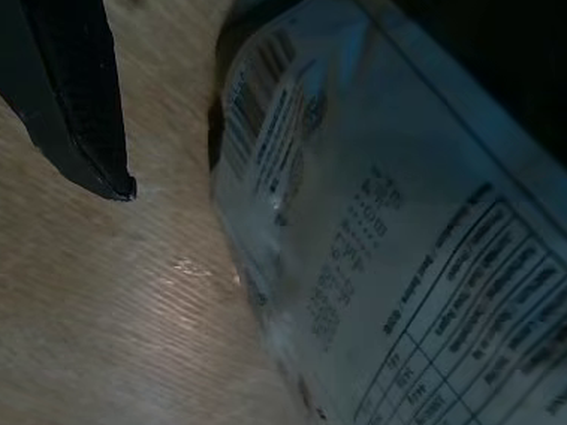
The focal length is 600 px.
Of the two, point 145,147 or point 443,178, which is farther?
point 145,147

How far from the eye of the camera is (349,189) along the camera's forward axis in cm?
8.3

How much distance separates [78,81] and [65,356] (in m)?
0.129

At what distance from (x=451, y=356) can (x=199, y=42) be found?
76 millimetres

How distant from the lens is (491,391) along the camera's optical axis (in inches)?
2.67

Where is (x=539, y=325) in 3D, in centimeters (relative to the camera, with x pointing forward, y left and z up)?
(6.3, -2.7, -1.2)

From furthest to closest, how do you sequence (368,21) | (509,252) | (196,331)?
1. (196,331)
2. (368,21)
3. (509,252)

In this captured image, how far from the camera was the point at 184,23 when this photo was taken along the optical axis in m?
0.112

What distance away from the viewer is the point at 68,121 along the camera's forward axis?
84 millimetres

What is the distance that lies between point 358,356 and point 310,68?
46mm

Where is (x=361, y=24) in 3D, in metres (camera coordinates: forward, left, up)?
(0.090, -0.011, 0.028)

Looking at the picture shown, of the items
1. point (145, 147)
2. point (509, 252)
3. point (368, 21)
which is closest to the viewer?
point (509, 252)

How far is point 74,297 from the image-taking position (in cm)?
16.3

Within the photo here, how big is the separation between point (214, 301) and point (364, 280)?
10.0 cm

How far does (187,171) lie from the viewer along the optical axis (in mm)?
139

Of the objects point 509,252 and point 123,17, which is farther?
point 123,17

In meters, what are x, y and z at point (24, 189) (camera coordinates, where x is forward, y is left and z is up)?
(0.132, 0.059, 0.005)

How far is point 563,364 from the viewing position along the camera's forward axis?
0.061 meters

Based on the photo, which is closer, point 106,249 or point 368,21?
point 368,21

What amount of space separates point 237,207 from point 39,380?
0.119 meters

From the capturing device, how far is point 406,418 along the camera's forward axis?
8.0cm

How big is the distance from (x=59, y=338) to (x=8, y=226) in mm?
52

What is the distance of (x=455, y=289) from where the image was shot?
7.0cm
